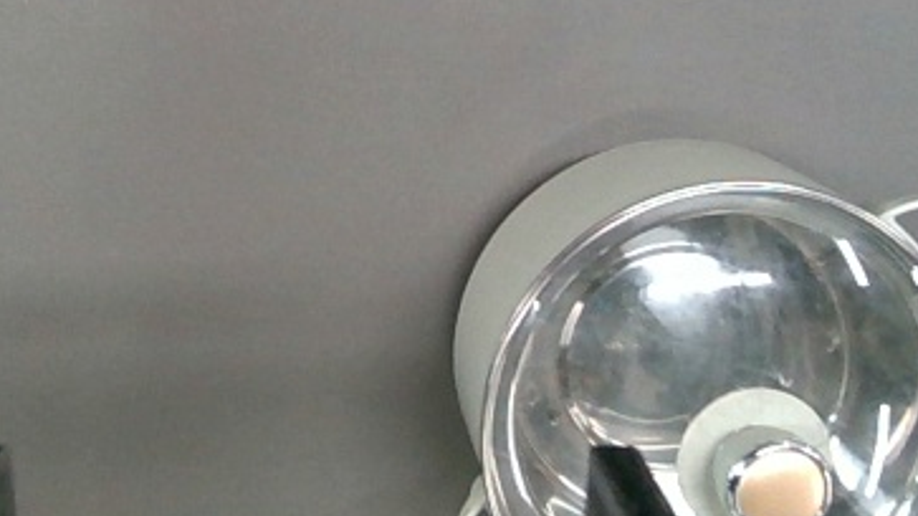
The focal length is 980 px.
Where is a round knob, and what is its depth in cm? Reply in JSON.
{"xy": [780, 486], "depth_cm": 40.6}
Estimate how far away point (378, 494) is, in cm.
60.8
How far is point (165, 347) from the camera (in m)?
0.60
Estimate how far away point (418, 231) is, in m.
0.59
